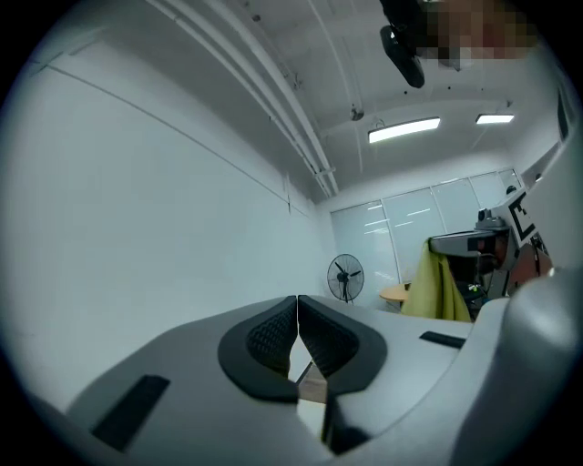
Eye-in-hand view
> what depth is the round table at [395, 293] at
about 4.9 feet
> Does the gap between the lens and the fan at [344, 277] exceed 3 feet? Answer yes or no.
yes
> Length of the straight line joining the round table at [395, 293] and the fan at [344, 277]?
about 2.6 feet
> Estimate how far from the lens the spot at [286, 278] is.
about 4.3 feet
